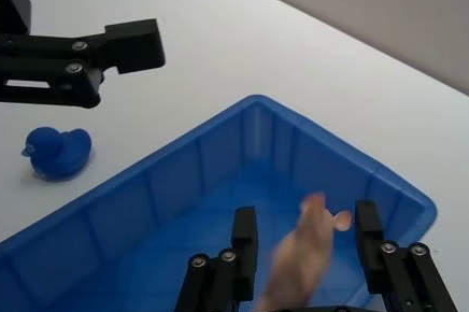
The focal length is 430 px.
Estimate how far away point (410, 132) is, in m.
0.45
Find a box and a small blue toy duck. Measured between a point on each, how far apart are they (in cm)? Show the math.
Box: at (263, 108), depth ≈ 35.6 cm
Small blue toy duck: at (58, 152), depth ≈ 36.0 cm
Offset in the image plane ≈ 17.9 cm
Depth offset = 36.0 − 35.6 = 0.4 cm
Total distance = √(offset in the image plane² + depth offset²) = √(17.9² + 0.4²) = 17.9 cm
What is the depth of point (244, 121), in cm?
35.8
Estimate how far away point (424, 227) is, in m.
0.27
